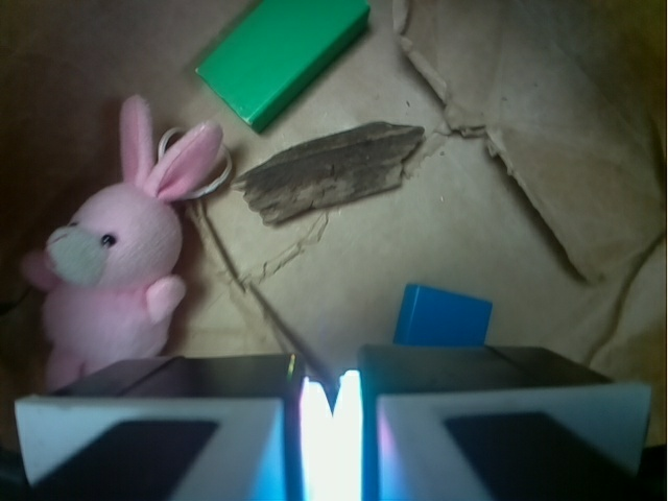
So how far away from us is the spot at pixel (x=120, y=51) in this picture in millimeters? Digits only.
Answer: 115
Between the spot at pixel (x=120, y=51) and the spot at pixel (x=171, y=49), how far is it in millimeters? Digits only.
Answer: 18
How far away from the viewer does the spot at pixel (x=243, y=329) sit in millimeters? Digits only.
Answer: 135
What is the Euclidean distance between the spot at pixel (x=582, y=78) and the spot at pixel (x=104, y=17) in millimeters? Digits only.
Answer: 174
Quick one: depth of the spot at pixel (x=551, y=316) in millimeters? Digits only.
Answer: 128
